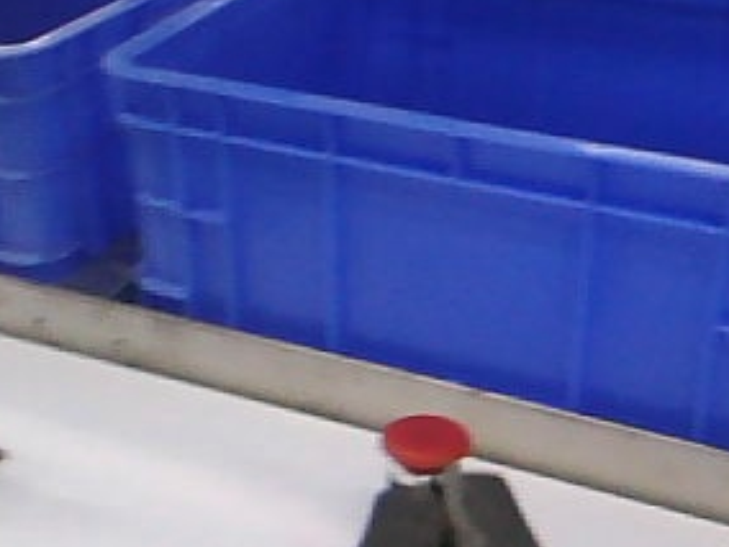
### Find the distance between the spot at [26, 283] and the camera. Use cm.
76.8 cm

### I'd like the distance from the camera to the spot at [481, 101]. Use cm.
91.9 cm

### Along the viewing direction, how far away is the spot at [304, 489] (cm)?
63.2 cm

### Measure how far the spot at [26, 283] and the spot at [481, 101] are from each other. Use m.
0.350 m

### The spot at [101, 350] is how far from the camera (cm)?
75.8 cm

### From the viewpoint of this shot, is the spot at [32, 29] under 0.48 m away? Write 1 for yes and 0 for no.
0

